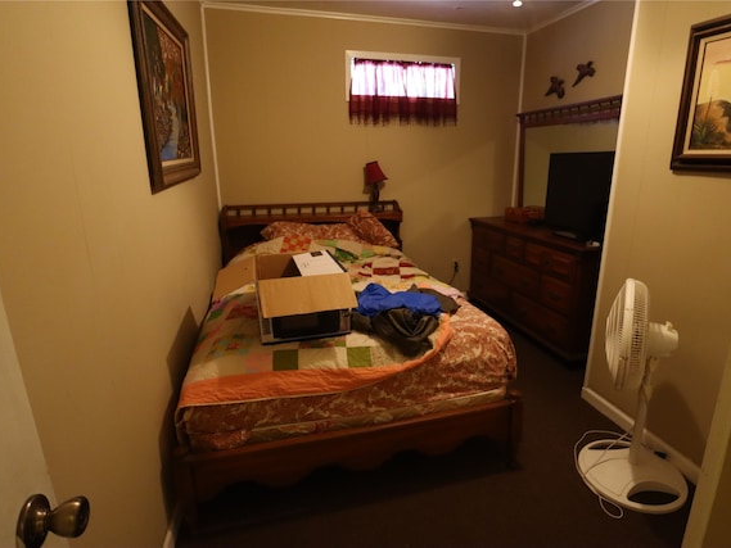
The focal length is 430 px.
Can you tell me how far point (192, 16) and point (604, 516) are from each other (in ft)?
12.5

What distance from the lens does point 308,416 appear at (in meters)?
1.81

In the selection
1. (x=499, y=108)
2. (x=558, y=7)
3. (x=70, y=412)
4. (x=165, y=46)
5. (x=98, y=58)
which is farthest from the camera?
(x=499, y=108)

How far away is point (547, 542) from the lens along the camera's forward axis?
1720 millimetres

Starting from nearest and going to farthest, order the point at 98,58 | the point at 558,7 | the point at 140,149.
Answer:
the point at 98,58, the point at 140,149, the point at 558,7

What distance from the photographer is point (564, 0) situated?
321 centimetres

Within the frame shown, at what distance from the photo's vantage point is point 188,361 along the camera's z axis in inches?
85.4

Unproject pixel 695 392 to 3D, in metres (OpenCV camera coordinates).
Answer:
(1.56, 0.56, 1.97)

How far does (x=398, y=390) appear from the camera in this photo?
6.19 ft

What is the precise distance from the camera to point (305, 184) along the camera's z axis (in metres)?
3.91

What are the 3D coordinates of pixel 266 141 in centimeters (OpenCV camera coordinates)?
(-85, -114, 376)

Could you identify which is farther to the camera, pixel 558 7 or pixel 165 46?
pixel 558 7

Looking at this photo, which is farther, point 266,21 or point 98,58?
point 266,21

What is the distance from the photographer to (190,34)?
298cm

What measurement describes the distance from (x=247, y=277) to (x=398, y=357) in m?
0.79

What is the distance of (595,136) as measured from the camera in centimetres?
324

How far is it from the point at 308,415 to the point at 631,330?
4.51 ft

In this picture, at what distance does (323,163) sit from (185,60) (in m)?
1.52

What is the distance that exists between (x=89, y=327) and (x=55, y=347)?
171mm

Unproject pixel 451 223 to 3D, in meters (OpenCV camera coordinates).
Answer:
(0.87, -0.50, 4.31)

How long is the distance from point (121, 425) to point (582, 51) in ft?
12.5

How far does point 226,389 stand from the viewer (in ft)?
5.62

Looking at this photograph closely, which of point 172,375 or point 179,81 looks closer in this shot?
point 172,375
